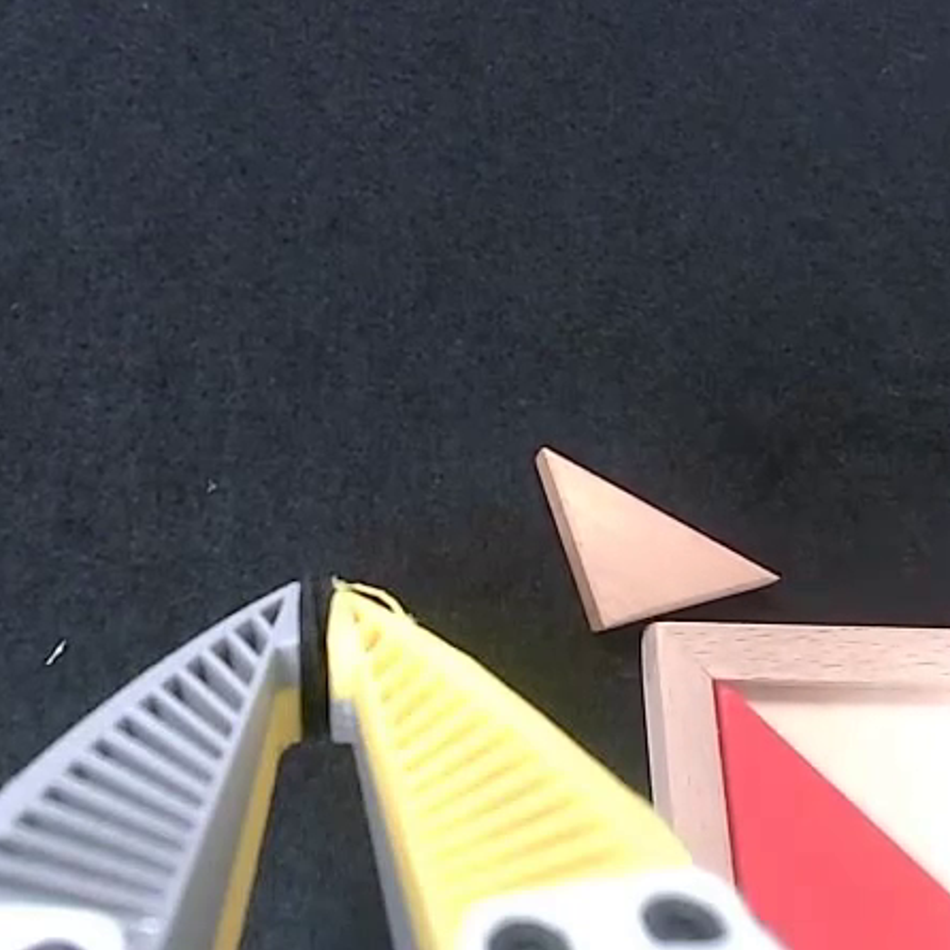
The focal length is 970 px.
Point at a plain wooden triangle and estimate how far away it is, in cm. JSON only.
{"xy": [631, 544], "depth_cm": 17.3}
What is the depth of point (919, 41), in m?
0.229
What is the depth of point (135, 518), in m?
0.177
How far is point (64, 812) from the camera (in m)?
0.090
